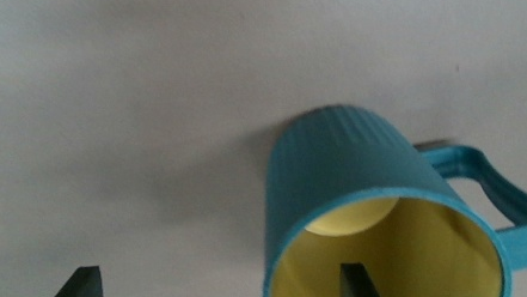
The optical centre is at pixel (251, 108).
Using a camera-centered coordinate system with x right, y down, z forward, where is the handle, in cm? (10.5, 5.1, 17.5)
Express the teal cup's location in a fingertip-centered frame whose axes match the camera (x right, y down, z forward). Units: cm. (4.5, -3.1, -0.9)
